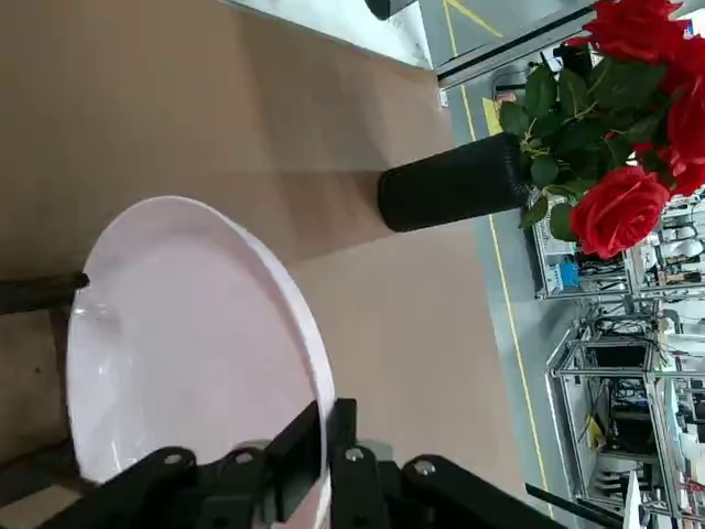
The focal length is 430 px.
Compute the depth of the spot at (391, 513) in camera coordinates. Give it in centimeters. 10 cm.
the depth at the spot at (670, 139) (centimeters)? Close to 41 cm.
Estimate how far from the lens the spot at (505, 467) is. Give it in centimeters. Somewhere near 83 cm.
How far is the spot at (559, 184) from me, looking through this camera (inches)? It's 19 in away.
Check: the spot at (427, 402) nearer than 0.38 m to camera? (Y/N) N
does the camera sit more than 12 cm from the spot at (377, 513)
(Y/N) N
